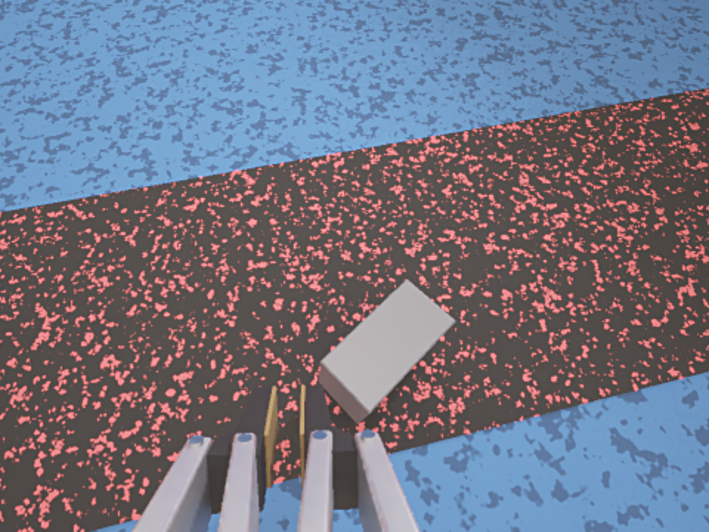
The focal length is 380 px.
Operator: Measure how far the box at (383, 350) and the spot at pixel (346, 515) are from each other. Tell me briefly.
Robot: Close to 8.7 cm.
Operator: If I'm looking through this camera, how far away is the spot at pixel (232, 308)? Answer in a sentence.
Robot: It's roughly 23.4 cm from the lens.
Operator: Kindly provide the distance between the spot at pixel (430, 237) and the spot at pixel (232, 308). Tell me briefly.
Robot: About 14.1 cm apart.
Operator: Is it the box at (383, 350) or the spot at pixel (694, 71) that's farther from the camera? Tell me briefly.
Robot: the spot at pixel (694, 71)
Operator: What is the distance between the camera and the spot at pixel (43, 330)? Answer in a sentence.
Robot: The depth is 21.5 cm.
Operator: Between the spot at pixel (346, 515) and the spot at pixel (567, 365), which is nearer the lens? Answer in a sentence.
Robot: The spot at pixel (346, 515) is closer to the camera.
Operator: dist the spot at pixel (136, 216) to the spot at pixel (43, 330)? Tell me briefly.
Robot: About 9.3 cm, straight-line.
